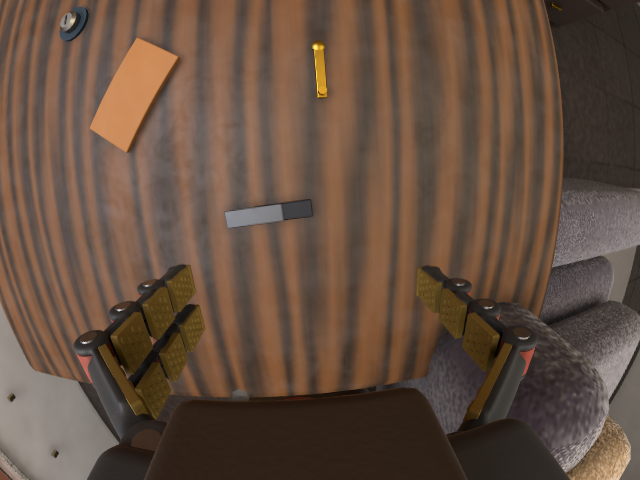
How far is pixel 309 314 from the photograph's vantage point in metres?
0.397

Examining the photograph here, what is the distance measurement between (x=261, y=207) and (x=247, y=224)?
0.027 meters

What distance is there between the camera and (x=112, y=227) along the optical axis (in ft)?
1.115

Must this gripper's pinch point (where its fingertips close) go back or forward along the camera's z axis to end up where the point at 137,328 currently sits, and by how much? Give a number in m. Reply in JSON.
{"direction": "back", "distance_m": 0.070}

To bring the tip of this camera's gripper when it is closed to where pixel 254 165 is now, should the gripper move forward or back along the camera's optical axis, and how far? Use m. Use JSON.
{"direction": "forward", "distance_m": 0.169}

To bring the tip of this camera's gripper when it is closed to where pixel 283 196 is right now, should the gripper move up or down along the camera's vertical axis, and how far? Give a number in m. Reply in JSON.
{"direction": "up", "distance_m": 0.083}

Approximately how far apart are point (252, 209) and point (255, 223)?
0.058 feet

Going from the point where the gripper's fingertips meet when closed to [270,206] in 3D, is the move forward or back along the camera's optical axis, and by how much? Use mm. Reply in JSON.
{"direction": "forward", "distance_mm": 175}

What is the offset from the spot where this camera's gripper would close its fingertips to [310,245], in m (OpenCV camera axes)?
(-0.004, -0.023, 0.203)

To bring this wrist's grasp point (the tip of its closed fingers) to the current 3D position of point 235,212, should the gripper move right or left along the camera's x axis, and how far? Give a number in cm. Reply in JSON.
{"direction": "left", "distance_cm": 9.5}

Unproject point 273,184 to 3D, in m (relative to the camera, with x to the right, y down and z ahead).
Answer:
(-0.056, -0.067, 0.344)

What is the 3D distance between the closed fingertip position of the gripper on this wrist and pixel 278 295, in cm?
22.9

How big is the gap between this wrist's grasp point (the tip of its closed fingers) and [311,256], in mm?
207

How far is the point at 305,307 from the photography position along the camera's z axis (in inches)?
15.50

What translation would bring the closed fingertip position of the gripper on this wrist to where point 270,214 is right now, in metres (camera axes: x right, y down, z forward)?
(-0.052, -0.060, 0.178)

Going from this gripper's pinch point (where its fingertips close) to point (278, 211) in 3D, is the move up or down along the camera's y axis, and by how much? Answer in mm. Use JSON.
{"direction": "up", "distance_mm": 64}

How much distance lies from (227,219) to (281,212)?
67mm

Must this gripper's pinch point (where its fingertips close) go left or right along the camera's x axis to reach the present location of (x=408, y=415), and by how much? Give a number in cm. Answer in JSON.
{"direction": "right", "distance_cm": 1.7}

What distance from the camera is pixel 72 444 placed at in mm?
1071

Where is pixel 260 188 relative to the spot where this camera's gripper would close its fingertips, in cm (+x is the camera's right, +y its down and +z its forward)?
(-6.5, -9.2, 17.8)
